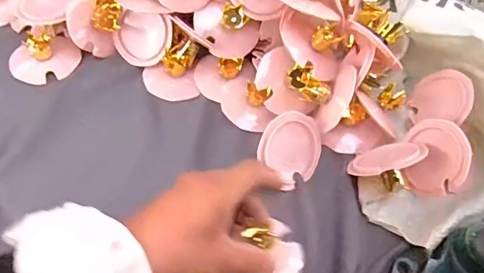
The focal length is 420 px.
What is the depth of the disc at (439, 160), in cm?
41.3
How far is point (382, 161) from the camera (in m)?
0.396
